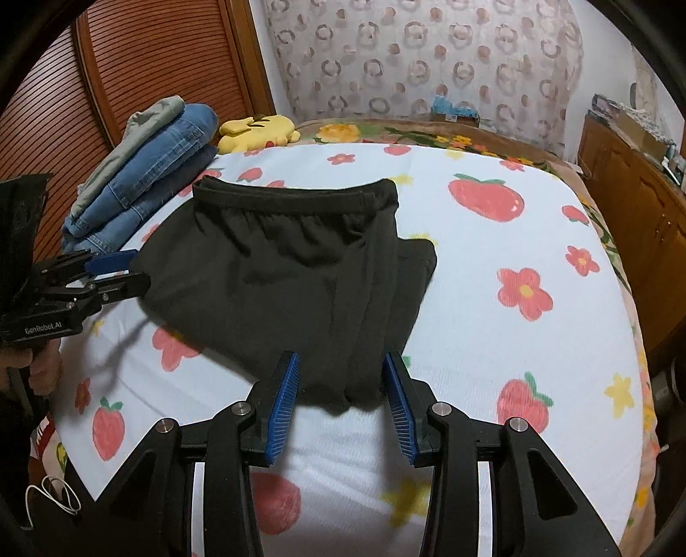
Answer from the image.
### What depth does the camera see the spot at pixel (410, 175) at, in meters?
0.246 m.

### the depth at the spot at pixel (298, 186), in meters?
0.260 m.

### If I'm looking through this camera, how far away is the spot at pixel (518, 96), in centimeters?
105.1 cm.

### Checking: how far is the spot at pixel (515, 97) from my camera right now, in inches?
42.0 in.

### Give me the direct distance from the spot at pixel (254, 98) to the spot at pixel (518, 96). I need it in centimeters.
152.9 cm.

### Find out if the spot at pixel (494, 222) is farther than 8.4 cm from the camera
Yes.

